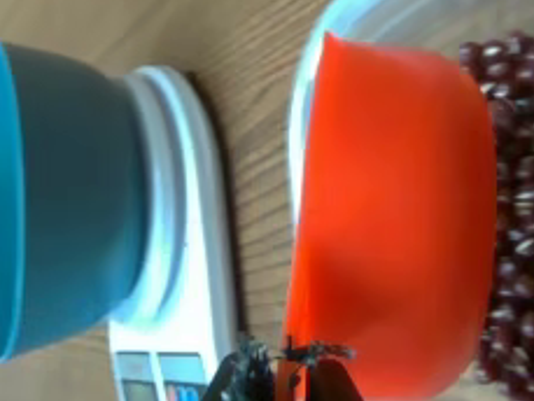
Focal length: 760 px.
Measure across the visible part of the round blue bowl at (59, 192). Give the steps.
True span ≈ 13.8 cm
Opposite edges: (58, 57), (58, 339)
Span in the image = 339 − 57 = 282 px
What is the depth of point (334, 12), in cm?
17.4
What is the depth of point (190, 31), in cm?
43.9
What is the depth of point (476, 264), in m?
0.124
